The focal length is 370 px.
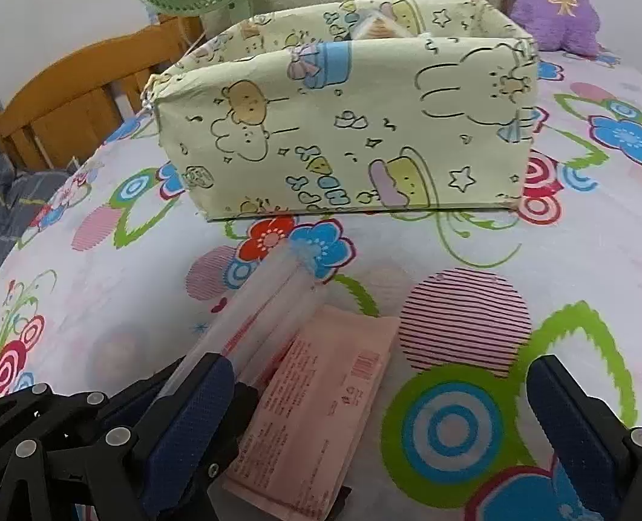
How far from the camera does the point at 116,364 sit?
174 millimetres

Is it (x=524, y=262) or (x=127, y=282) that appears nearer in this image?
(x=524, y=262)

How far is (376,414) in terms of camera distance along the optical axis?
13.0 cm

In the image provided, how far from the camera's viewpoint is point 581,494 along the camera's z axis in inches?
2.35

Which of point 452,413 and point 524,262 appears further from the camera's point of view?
point 524,262

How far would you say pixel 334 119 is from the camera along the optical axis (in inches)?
6.43

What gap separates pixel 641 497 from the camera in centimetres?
3.8

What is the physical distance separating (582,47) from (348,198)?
44.4 centimetres

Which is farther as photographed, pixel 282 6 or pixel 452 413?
pixel 282 6

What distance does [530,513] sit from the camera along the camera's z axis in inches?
3.51

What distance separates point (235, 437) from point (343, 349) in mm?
57

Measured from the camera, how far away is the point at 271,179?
19.4 cm

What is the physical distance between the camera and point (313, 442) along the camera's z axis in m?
0.121

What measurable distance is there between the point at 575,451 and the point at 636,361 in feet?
0.268

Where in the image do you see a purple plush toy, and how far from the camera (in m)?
(552,0), 0.332 m

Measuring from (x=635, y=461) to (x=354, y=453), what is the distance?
0.094 m

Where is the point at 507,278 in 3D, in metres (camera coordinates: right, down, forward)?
(0.086, 0.009, 0.158)

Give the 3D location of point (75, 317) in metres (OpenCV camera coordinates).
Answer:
(-0.164, 0.037, 0.206)
